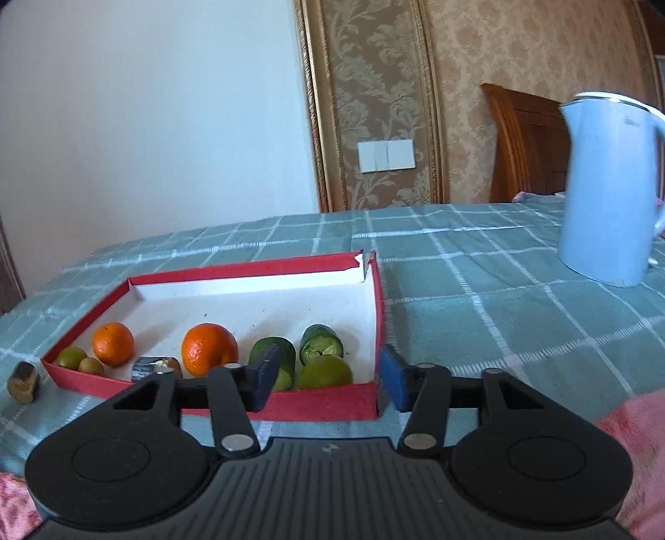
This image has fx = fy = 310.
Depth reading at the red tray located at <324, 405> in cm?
Approximately 15.6 centimetres.
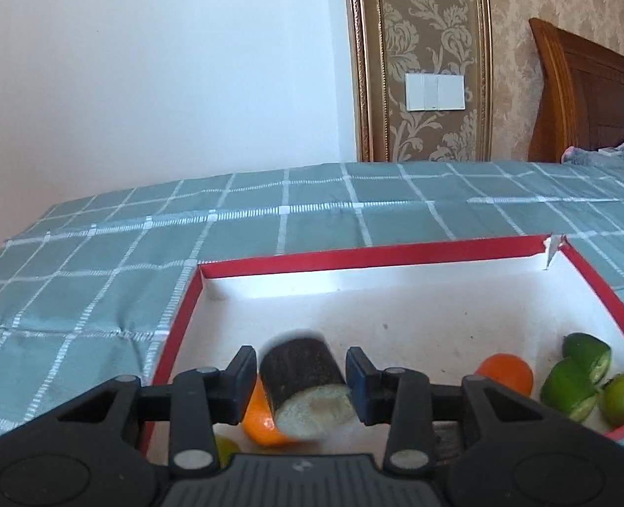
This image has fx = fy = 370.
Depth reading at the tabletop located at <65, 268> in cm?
Approximately 35.0 centimetres.
